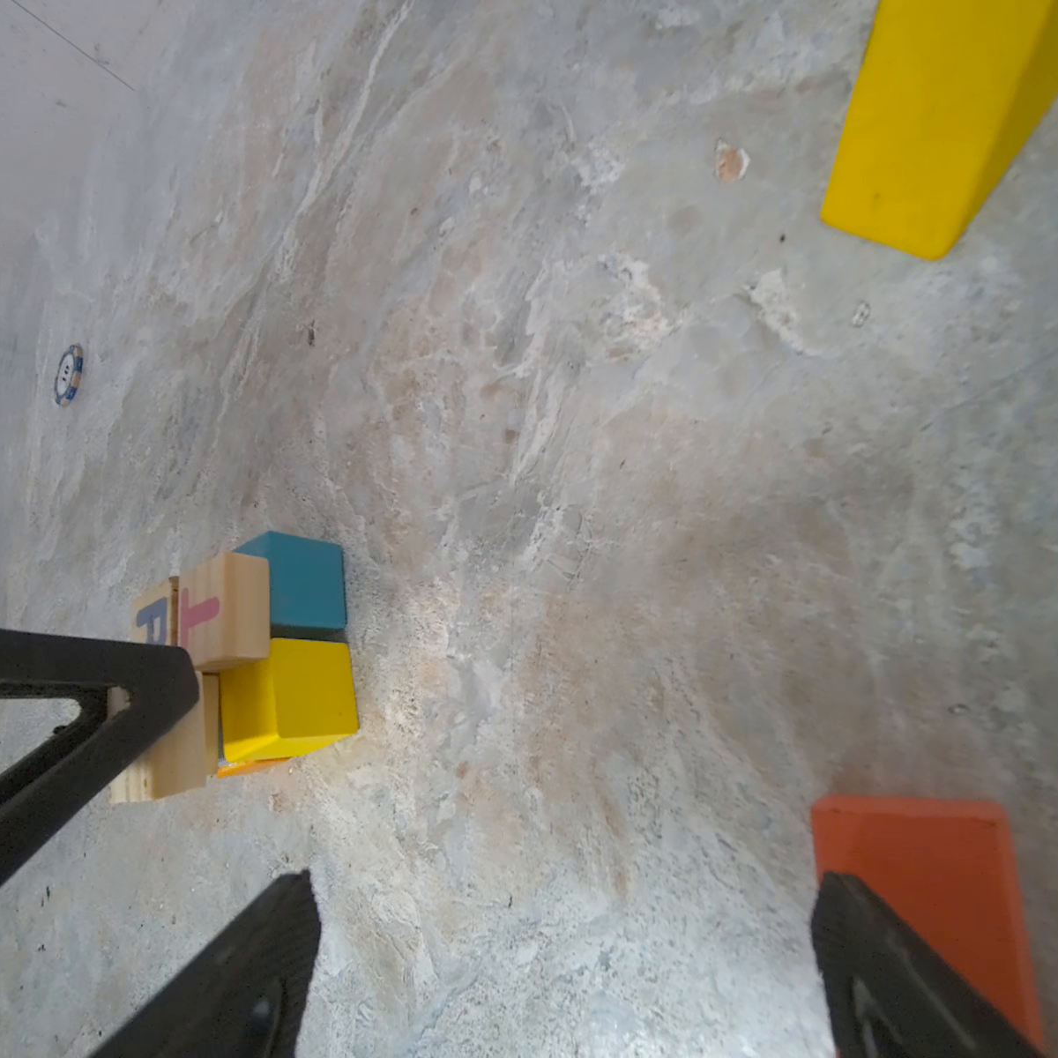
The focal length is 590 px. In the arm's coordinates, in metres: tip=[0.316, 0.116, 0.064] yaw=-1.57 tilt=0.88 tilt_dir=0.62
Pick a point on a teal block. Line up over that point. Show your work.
Teal block: at (306, 563)
Where the gripper would land: (683, 849)
Error right in the picture ~ -0.125 m
Error up in the picture ~ 0.075 m
Picture right, in the arm's axes = (cos(yaw), sin(yaw)) = (cos(-1.57), sin(-1.57)) = (0.001, -1.000)
Picture up, in the arm's axes = (-sin(yaw), cos(yaw)) = (1.000, 0.001)
Move = error right * picture right + error up * picture up = -0.125 * (0.001, -1.000) + 0.075 * (1.000, 0.001) = (0.075, 0.125) m
New position = tip + move = (0.316, 0.116) + (0.075, 0.125) = (0.391, 0.241) m
Distance to move = sqrt(0.075**2 + 0.125**2) = 0.146 m
Lined up already (within 0.02 m)? 0.146 >= 0.02, so no
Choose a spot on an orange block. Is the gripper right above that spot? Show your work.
Orange block: at (929, 853)
Where the gripper would land: (683, 849)
Error right in the picture ~ 0.050 m
Error up in the picture ~ 0.007 m
Picture right, in the arm's axes = (cos(yaw), sin(yaw)) = (cos(-1.57), sin(-1.57)) = (0.001, -1.000)
Picture up, in the arm's axes = (-sin(yaw), cos(yaw)) = (1.000, 0.001)
Move = error right * picture right + error up * picture up = 0.050 * (0.001, -1.000) + 0.007 * (1.000, 0.001) = (0.007, -0.050) m
New position = tip + move = (0.316, 0.116) + (0.007, -0.050) = (0.323, 0.066) m
Distance to move = sqrt(0.007**2 + (-0.050)**2) = 0.050 m
Lined up (within 0.02 m)? 0.050 >= 0.02, so no
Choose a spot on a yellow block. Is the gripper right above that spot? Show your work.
Yellow block: at (971, 63)
Where the gripper would land: (683, 849)
Error right in the picture ~ 0.071 m
Error up in the picture ~ 0.131 m
Picture right, in the arm's axes = (cos(yaw), sin(yaw)) = (cos(-1.57), sin(-1.57)) = (0.001, -1.000)
Picture up, in the arm's axes = (-sin(yaw), cos(yaw)) = (1.000, 0.001)
Move = error right * picture right + error up * picture up = 0.071 * (0.001, -1.000) + 0.131 * (1.000, 0.001) = (0.131, -0.071) m
New position = tip + move = (0.316, 0.116) + (0.131, -0.071) = (0.447, 0.045) m
Distance to move = sqrt(0.131**2 + (-0.071)**2) = 0.149 m
Lined up (within 0.02 m)? 0.149 >= 0.02, so no
